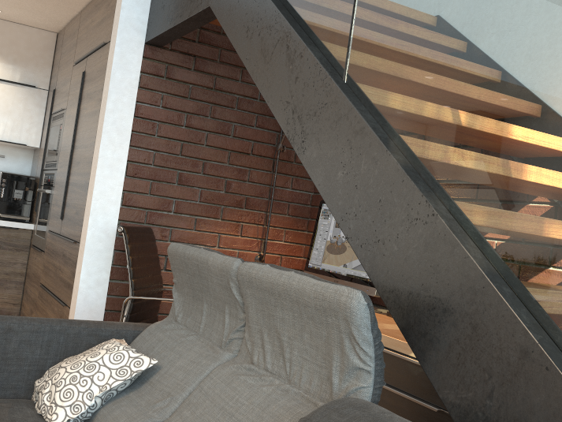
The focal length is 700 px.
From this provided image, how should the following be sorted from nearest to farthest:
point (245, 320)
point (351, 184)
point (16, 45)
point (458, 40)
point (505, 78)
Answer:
1. point (505, 78)
2. point (458, 40)
3. point (351, 184)
4. point (245, 320)
5. point (16, 45)

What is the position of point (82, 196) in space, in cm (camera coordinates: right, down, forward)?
(-114, -8, 402)

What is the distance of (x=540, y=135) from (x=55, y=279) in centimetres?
361

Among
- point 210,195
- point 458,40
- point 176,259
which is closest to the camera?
point 458,40

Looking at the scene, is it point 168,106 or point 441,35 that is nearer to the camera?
point 441,35

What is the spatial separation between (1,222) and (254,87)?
7.75 ft

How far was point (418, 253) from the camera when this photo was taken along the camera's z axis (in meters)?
1.58

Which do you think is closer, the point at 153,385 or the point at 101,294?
the point at 153,385

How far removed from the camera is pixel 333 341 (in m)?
1.61

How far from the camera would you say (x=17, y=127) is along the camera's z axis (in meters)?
5.56

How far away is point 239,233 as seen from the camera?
4220mm

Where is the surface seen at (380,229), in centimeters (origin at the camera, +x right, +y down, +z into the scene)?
(25, 4, 172)

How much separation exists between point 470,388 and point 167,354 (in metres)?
1.19

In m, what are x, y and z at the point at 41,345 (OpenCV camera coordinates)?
(-0.84, 0.47, 2.45)

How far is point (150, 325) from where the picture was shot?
2670mm

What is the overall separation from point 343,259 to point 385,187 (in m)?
2.00

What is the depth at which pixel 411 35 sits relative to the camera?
1788 millimetres

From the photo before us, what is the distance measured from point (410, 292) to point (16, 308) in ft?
14.7

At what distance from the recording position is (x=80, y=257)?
385 centimetres

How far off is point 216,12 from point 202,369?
158 centimetres

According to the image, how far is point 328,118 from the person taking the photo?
201cm

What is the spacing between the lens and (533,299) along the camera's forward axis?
1334 millimetres
